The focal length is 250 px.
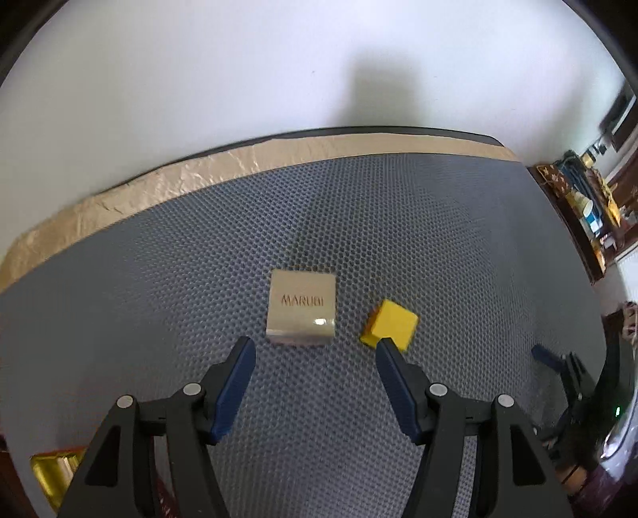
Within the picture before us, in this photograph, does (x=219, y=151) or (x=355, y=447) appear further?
(x=219, y=151)

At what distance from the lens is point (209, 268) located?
0.204m

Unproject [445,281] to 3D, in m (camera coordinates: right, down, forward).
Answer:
(0.129, 0.006, 0.222)

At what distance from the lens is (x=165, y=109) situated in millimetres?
197

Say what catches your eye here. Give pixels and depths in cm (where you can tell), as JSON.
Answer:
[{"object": "grey mesh mat", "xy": [160, 278]}, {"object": "small yellow box", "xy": [393, 323], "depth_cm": 16.7}, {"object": "gold tin", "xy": [52, 474]}, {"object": "beige box marked MARUBI", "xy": [301, 311], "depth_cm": 15.2}]

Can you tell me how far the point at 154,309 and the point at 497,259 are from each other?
374 mm

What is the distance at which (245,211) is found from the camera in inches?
9.06

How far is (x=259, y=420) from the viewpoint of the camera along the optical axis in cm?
16.3

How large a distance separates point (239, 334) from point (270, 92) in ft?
0.913

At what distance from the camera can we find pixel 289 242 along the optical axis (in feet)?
0.725

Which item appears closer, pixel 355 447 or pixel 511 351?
pixel 355 447

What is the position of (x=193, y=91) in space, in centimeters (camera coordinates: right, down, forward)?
(-14.1, -21.1, 19.5)

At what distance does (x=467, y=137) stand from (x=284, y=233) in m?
0.407

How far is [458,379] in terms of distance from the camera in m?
0.184

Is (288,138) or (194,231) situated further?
(288,138)

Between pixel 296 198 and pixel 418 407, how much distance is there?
8.59 inches

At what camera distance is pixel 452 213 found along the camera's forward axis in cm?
25.5

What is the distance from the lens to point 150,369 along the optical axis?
16.5 cm
